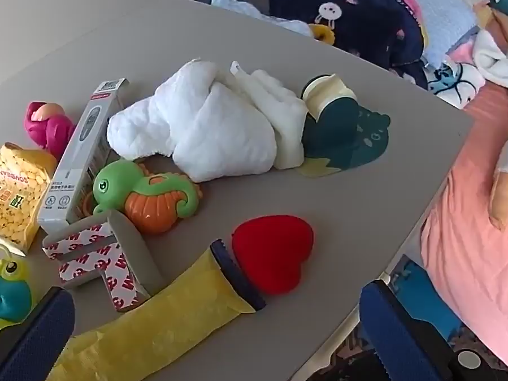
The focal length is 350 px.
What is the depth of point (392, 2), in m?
0.461
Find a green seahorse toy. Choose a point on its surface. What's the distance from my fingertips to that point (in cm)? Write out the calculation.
Where the fingertips would meet: at (218, 285), depth ≈ 12.9 cm
Green seahorse toy: at (155, 201), depth ≈ 21.7 cm
Forward = object depth - fingertip depth = 21.7 - 12.9 = 8.8 cm
Right of the fingertips ≈ -4.0 cm
Down from the fingertips ≈ -2.9 cm
Distance = sqrt(forward^2 + right^2 + down^2) = sqrt(8.8^2 + (-4.0)^2 + (-2.9)^2) = 10.1 cm
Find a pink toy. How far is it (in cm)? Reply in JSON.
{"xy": [48, 125], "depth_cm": 27.2}
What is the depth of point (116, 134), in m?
0.251
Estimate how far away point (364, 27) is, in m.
0.464
